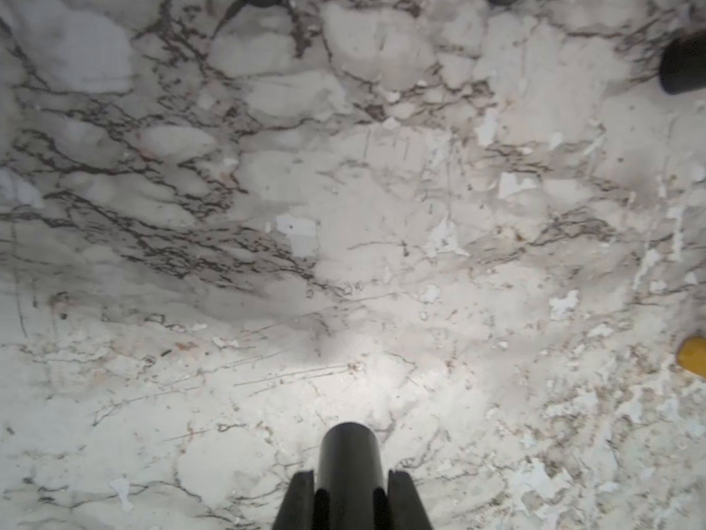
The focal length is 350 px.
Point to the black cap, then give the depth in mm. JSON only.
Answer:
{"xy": [349, 454], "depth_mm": 93}

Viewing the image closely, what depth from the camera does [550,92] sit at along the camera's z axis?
0.455 ft

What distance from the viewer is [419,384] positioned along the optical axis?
0.501ft

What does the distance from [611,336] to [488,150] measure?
10.6 centimetres

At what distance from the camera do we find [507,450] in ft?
0.56

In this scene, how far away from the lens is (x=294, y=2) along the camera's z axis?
0.377 feet

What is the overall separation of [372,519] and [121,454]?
11.3 centimetres

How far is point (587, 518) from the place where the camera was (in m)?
0.19

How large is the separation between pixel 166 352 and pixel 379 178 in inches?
3.88

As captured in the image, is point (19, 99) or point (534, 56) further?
point (534, 56)

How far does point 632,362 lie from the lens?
0.577ft

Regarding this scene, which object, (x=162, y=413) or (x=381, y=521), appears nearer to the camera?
(x=381, y=521)

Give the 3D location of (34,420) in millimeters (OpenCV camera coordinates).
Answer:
(-116, 53, 122)

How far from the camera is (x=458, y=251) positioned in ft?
0.47

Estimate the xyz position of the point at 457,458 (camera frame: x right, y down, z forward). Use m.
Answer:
(0.049, 0.086, 0.165)

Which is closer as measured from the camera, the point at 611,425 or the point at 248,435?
the point at 248,435

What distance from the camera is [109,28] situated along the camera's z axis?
0.11 m

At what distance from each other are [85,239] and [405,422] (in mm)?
140
